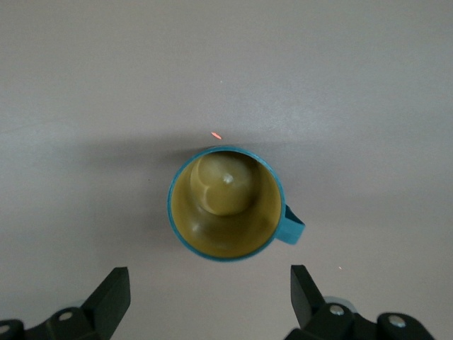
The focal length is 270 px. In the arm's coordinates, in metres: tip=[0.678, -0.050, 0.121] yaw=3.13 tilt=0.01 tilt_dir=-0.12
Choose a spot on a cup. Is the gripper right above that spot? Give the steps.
Cup: pixel (227, 208)
Where the gripper would land: (217, 215)
Error right in the picture ≈ 0.010 m
Error up in the picture ≈ 0.005 m
Picture right, in the arm's axes = (cos(yaw), sin(yaw)) = (cos(3.13), sin(3.13)) = (-1.000, 0.012)
Picture up, in the arm's axes = (-sin(yaw), cos(yaw)) = (-0.012, -1.000)
Move = error right · picture right + error up · picture up = 0.010 · (-1.000, 0.012) + 0.005 · (-0.012, -1.000) = (-0.010, -0.005) m
New position = tip + move = (0.678, -0.050) + (-0.010, -0.005) = (0.668, -0.055) m
Distance to move = √((-0.010)² + (-0.005)²) = 0.011 m
Lined up (within 0.02 m)? 0.011 < 0.02, so yes
